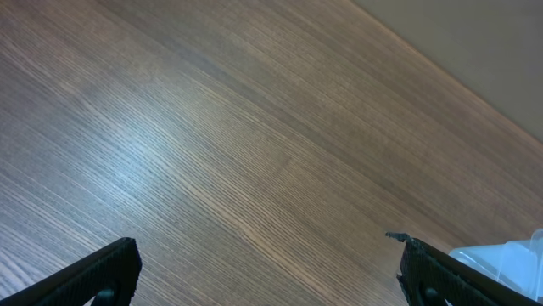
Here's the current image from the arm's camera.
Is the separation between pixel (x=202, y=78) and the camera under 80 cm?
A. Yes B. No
A
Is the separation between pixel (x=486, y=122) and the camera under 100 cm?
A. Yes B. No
A
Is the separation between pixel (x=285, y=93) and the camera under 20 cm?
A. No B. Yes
A
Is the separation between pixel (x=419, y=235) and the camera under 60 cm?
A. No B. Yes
B
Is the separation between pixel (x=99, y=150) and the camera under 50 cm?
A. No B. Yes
B
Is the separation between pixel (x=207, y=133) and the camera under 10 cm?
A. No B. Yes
A
